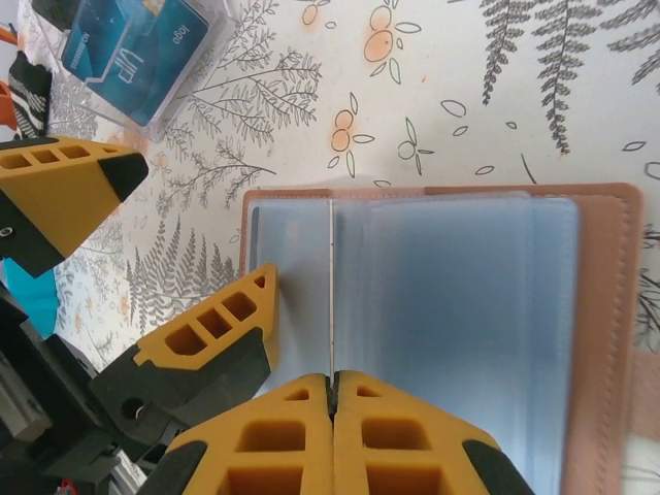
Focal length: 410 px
Estimate how far from the lens the surface at (604, 123) is. Answer: 10.4 cm
Which object has the greater depth, the surface at (270, 149) or the surface at (455, 432)? Answer: the surface at (270, 149)
When you look at this picture and think about how far things are from the camera, which would you say is nearer, the surface at (196, 154) or the surface at (604, 312)? Answer: the surface at (604, 312)
Estimate depth: the surface at (497, 194). Answer: 12.0 cm
Checking: how far is the surface at (233, 126) from my camera right now? Answer: 21.1 cm
Estimate how far the surface at (497, 194) lies from the surface at (233, 126) in the physical scene. Answer: 14.4 cm
